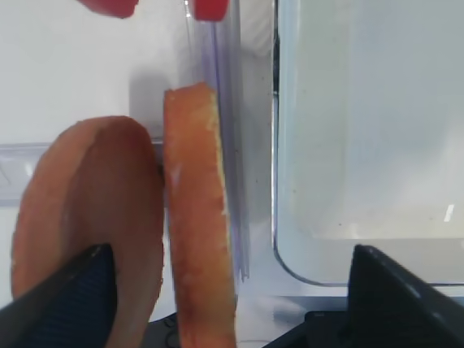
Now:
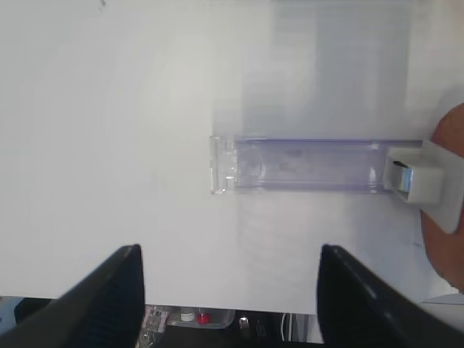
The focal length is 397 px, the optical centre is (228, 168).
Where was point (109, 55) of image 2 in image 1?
out of view
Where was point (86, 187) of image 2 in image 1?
out of view
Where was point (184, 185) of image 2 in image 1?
out of view
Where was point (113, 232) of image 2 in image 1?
out of view
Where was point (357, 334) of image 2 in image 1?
on the gripper
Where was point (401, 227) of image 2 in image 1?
hidden
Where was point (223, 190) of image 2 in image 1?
out of view
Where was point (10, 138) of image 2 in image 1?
out of view
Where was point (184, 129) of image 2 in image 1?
out of view
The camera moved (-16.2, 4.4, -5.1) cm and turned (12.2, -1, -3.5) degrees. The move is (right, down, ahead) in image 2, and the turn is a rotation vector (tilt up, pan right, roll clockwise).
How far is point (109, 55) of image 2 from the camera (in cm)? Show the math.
Same point in image 1: out of view, so can't triangulate
Depth by eye ≈ 24.9 cm
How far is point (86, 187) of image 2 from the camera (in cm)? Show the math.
Same point in image 1: out of view, so can't triangulate
Depth by eye ≈ 27.5 cm
